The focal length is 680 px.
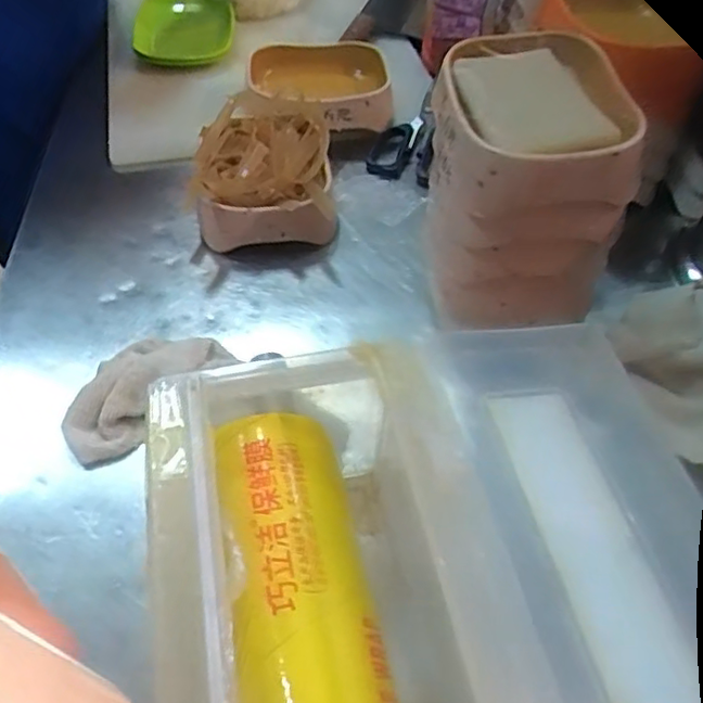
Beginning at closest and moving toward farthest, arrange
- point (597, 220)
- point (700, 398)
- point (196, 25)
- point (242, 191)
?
point (597, 220)
point (700, 398)
point (242, 191)
point (196, 25)

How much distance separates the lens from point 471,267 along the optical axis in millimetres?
491

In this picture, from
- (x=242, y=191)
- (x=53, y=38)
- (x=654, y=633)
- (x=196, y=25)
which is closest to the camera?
(x=654, y=633)

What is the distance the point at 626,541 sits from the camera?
0.315m

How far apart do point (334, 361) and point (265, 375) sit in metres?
0.038

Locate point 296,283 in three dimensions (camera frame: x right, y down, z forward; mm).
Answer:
(-47, -58, 586)

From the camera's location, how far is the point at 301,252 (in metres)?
0.604

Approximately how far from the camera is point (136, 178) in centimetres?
68.0

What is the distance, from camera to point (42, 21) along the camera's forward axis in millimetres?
656

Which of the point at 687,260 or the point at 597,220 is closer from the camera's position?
the point at 597,220

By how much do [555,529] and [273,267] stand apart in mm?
360

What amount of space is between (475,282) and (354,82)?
1.200 feet

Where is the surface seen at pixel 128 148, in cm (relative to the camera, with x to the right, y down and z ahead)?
(-25.3, -23.0, 77.4)

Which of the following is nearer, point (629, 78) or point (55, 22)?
point (629, 78)

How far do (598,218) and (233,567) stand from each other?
0.320 m

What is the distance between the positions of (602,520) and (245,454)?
0.183 m

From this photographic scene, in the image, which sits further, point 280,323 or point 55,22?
point 55,22

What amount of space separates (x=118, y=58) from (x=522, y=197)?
58.4cm

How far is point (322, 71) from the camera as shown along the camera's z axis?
0.749 meters

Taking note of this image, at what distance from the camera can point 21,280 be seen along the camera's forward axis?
1.919 feet

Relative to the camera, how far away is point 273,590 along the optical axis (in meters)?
0.321

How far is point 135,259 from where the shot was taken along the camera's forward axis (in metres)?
0.596

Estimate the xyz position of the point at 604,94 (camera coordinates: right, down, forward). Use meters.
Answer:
(0.192, -0.194, 0.518)
